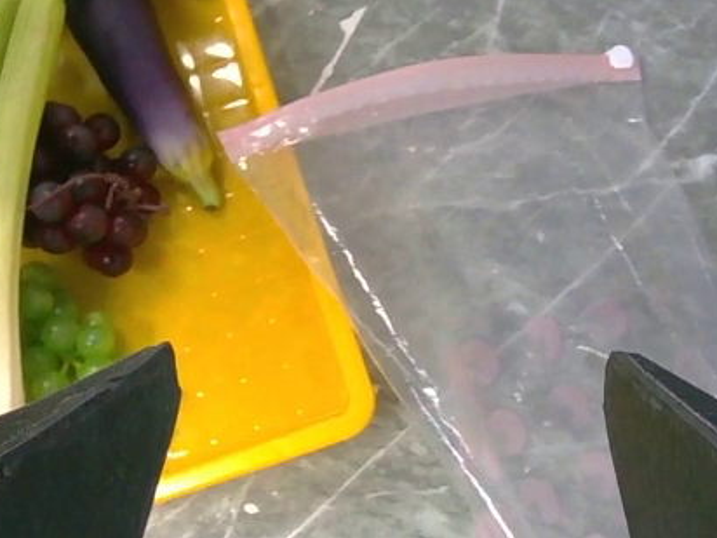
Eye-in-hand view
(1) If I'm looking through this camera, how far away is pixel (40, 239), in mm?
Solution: 406 mm
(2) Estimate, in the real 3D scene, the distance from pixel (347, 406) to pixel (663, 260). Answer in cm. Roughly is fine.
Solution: 21 cm
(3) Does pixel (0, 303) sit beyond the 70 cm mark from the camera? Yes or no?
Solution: no
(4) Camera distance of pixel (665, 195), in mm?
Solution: 437 mm
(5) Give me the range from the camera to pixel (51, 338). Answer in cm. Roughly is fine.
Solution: 41 cm
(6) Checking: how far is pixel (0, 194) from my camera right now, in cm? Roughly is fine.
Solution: 38 cm
